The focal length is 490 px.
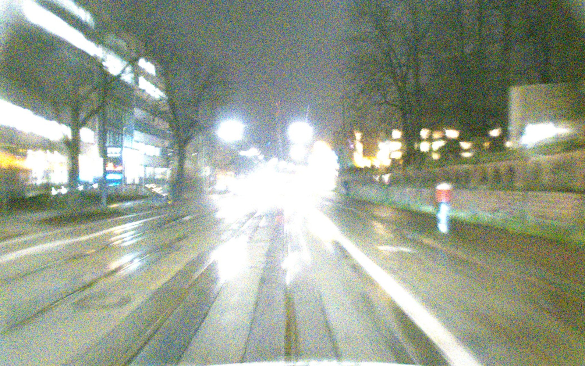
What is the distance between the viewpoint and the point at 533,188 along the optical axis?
13.1 meters

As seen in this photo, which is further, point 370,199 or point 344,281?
point 370,199

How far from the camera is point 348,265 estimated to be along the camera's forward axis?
886cm

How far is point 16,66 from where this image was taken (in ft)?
66.3

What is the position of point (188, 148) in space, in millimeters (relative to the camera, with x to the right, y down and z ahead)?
(-9588, -2681, 43300)

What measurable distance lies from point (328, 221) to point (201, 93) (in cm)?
2758

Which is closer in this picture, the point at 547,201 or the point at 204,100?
the point at 547,201

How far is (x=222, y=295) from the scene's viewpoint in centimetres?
675

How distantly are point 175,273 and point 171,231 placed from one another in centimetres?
745

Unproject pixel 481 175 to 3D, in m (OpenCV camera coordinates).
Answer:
(6.12, -0.15, 16.31)

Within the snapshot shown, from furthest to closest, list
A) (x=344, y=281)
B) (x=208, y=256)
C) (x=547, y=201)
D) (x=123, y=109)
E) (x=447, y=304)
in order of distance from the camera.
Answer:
(x=123, y=109) > (x=547, y=201) > (x=208, y=256) > (x=344, y=281) > (x=447, y=304)

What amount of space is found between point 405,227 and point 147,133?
65628mm

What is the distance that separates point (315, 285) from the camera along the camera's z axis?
24.3ft

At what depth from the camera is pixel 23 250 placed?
11.4 metres

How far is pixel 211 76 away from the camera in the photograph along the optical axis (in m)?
43.4

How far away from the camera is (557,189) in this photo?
1204 cm

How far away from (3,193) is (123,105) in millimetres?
16367

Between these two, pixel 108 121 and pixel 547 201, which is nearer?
pixel 547 201

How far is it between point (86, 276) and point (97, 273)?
0.45m

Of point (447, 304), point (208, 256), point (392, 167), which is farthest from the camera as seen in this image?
point (392, 167)

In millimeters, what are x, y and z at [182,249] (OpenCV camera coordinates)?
(-2594, 1504, 11104)

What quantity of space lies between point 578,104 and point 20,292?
55.8 feet

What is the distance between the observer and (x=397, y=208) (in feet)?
88.8
